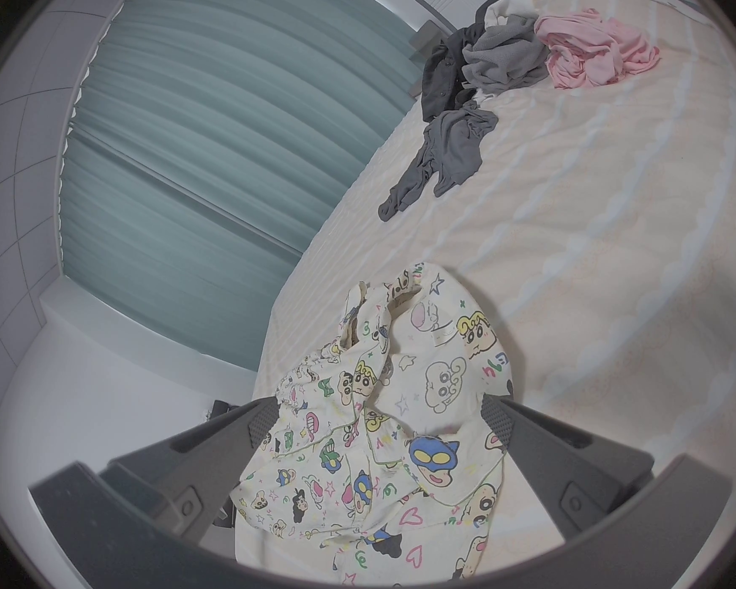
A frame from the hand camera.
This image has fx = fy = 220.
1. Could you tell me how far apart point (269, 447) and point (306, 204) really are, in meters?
1.356 m
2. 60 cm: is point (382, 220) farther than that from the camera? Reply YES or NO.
NO
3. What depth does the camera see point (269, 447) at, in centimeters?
45.0 cm
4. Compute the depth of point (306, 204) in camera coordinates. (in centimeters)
137.5 cm
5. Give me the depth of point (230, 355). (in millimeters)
2141 mm
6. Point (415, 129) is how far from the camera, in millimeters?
617 mm
